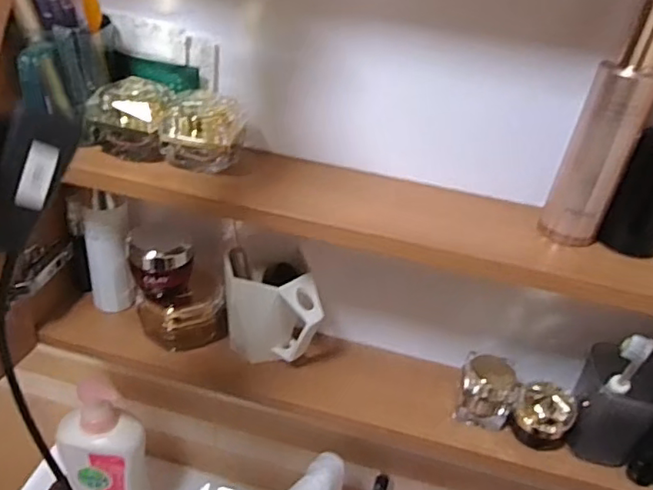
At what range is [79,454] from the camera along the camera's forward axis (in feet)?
2.118

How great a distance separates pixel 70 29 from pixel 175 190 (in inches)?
5.69

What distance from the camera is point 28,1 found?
440 mm

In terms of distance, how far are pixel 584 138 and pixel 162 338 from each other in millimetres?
417

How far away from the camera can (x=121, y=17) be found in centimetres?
49.1

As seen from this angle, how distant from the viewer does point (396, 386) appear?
0.581 meters

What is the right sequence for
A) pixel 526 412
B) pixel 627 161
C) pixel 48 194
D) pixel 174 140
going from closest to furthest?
1. pixel 48 194
2. pixel 627 161
3. pixel 174 140
4. pixel 526 412

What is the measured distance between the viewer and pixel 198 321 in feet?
1.891

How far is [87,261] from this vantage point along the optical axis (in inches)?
23.29

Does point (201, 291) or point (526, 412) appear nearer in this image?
point (526, 412)

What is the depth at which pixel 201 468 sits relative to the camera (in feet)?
2.653

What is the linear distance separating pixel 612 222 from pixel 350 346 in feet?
0.920

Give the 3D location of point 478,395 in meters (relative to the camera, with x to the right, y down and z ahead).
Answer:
(0.138, 0.139, 0.537)

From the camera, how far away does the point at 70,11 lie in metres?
0.440

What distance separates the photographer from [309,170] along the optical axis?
20.45 inches

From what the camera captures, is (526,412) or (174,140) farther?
(526,412)

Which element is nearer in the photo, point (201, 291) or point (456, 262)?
point (456, 262)

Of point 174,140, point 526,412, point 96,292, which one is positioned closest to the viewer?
point 174,140

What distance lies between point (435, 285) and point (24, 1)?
1.432 ft

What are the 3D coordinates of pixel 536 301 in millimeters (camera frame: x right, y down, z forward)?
(201, 55, 569)

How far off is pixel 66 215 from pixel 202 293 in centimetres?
16.2

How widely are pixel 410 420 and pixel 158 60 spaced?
1.308 feet

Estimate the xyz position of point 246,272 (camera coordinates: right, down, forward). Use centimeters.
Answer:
(-7.9, 2.7, 56.3)
